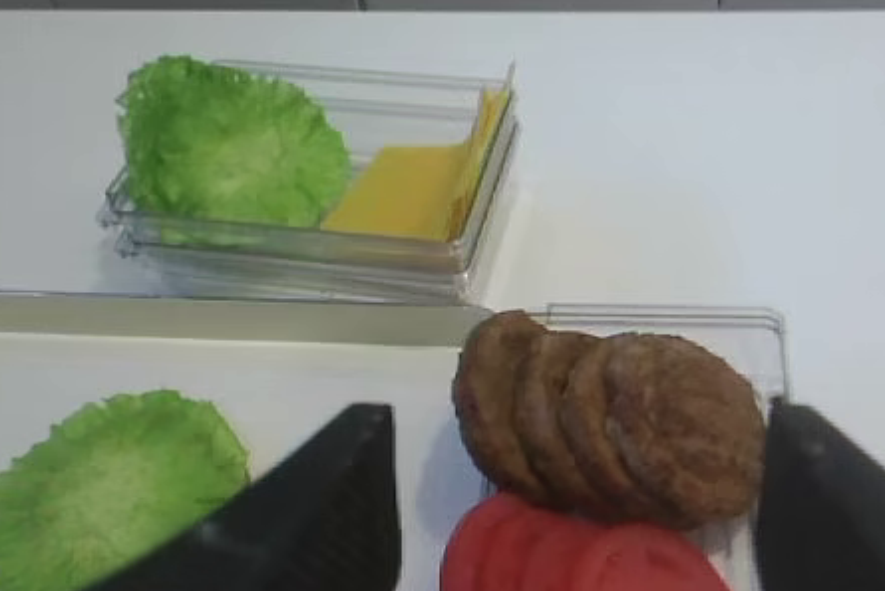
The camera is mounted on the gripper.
How far to the side of the end effector does the bunchy green leaf at x=134, y=466 lie? (in centimeters) Count right as positive. -> -20.5
Depth of the bunchy green leaf at x=134, y=466 from the viewer? (in centimeters) -> 45.4
